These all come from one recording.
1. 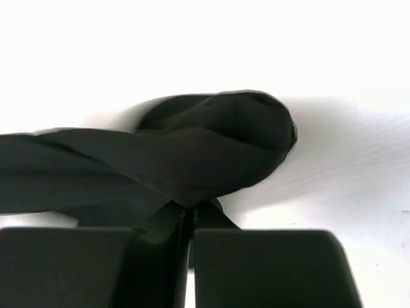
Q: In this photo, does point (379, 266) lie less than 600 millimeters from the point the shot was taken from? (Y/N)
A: Y
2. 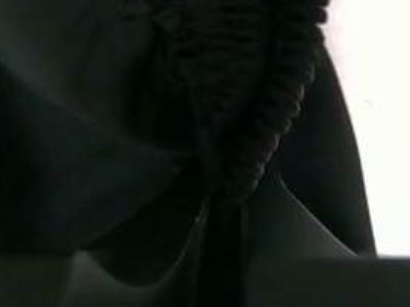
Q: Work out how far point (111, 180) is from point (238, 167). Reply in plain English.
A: 38 millimeters
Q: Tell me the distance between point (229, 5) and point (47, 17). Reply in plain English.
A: 39 millimeters
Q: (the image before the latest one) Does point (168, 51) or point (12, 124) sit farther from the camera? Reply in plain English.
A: The farther one is point (12, 124).
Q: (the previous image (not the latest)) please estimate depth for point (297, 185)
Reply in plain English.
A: Approximately 285 millimeters.
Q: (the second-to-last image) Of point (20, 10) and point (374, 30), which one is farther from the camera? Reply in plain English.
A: I think point (20, 10).
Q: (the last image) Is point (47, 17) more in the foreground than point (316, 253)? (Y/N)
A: N
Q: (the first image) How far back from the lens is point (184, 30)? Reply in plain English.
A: Close to 290 millimeters.
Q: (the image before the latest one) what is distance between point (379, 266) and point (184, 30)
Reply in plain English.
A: The distance is about 340 millimeters.
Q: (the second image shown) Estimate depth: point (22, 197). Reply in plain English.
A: 146 millimeters.
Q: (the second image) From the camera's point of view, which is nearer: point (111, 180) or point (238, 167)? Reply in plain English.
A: The nearer one is point (238, 167).
